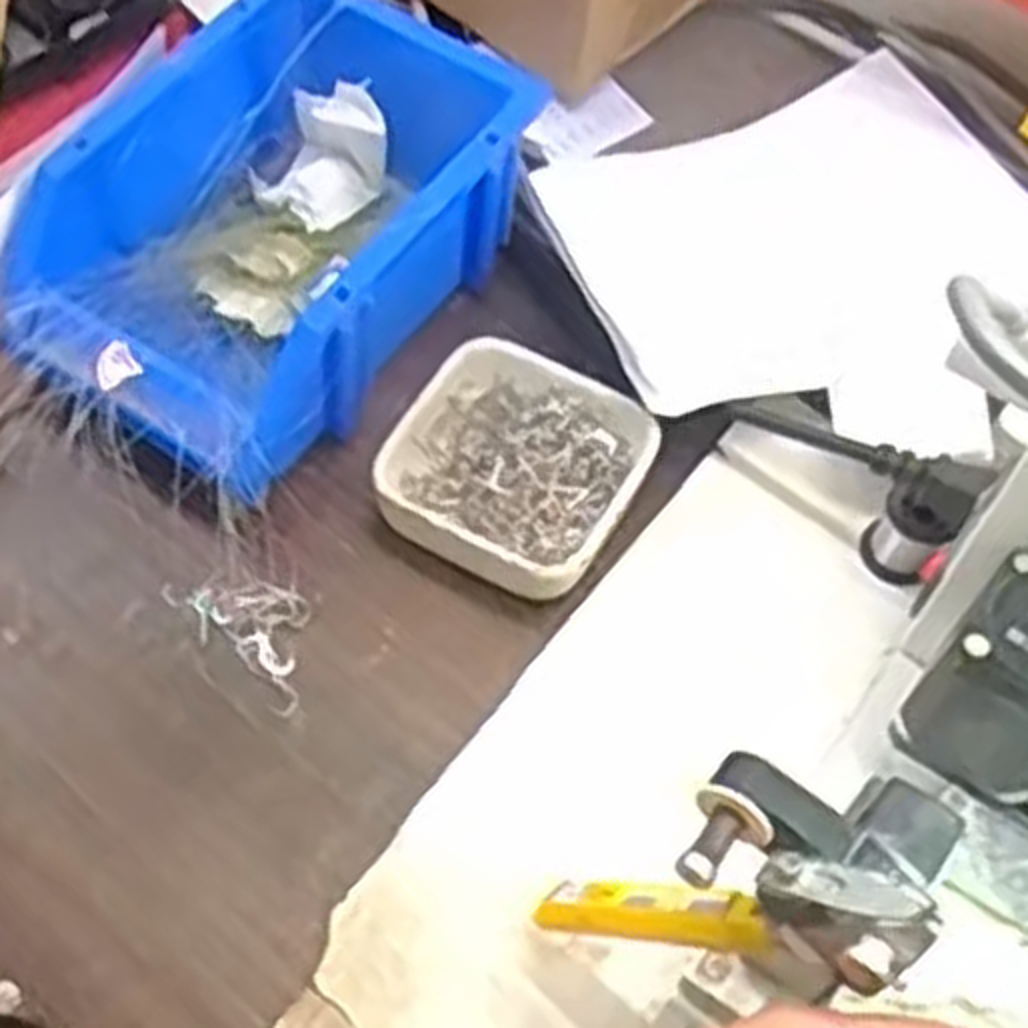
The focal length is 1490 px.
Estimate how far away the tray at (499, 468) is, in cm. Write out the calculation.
Endpoints: (406, 410), (619, 525)
True size ≈ 8.5 cm
Apparent size = √((619 - 406)² + (525 - 410)²) = 242 px
Distance from the camera = focal length × true size / apparent size = 1490 × 8.5 / 242 = 52.3 cm
